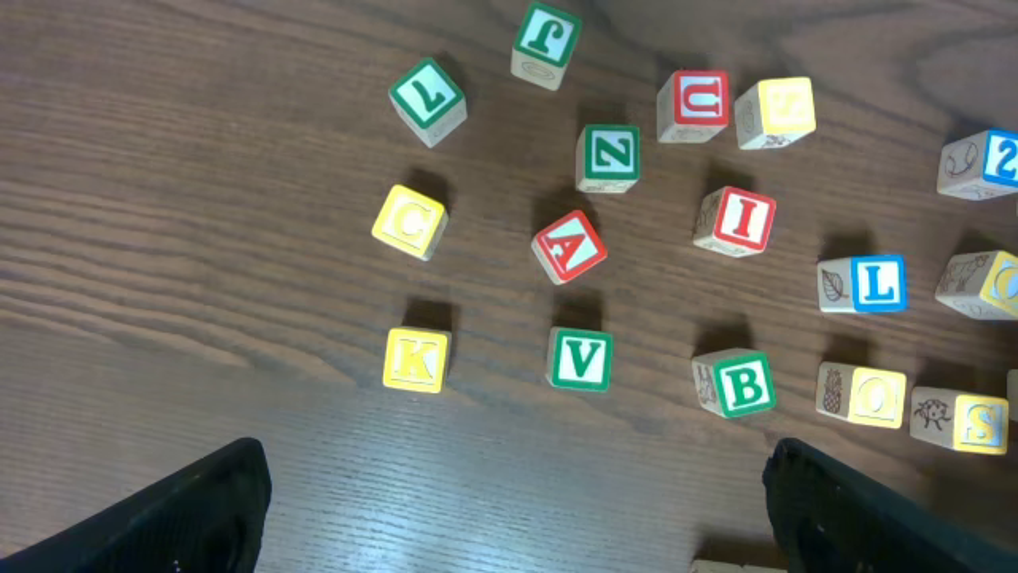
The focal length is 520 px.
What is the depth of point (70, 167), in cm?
29.1
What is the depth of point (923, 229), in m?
0.310
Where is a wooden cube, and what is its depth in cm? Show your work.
Position in the image: (861, 392)
Opposite edges: (856, 422), (864, 368)
Apparent span = sqrt((864 - 856)**2 + (422 - 368)**2) = 55 px
Real span ~ 2.9 cm
Depth = focal length * real span / apparent span = 520 * 2.9 / 55 = 27.4 cm
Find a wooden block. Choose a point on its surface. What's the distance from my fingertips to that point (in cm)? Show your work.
Where the fingertips would meet: at (507, 470), depth ~ 9.5 cm
Wooden block: at (549, 31), depth ~ 27.6 cm
Ahead = object depth - fingertip depth = 27.6 - 9.5 = 18.1 cm
Right of the fingertips ~ 2.1 cm
Down from the fingertips ~ -17.1 cm
Straight-line distance = sqrt(ahead**2 + right**2 + down**2) = sqrt(18.1**2 + 2.1**2 + (-17.1)**2) = 25.0 cm
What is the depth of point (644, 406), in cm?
29.8
